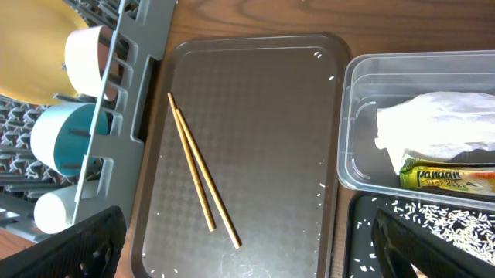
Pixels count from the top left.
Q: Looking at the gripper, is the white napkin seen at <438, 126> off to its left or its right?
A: Right.
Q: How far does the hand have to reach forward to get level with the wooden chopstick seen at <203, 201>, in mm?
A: 234mm.
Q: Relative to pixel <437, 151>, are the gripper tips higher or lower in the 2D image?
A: Lower.
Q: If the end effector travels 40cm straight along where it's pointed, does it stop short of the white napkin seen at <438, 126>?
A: No.
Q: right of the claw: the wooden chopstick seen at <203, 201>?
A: No.
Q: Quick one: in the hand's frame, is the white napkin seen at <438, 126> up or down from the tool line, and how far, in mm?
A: 31mm down.
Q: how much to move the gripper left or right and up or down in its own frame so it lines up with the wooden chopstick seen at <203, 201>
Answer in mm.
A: 64mm to the left, 174mm down.
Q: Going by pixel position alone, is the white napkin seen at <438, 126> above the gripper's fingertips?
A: Yes.
